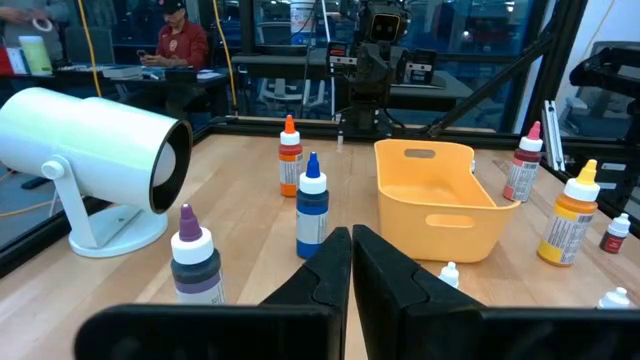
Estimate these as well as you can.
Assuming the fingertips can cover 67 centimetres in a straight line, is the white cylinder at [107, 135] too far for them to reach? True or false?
false

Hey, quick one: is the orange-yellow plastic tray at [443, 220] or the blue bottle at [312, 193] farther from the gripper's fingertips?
the orange-yellow plastic tray

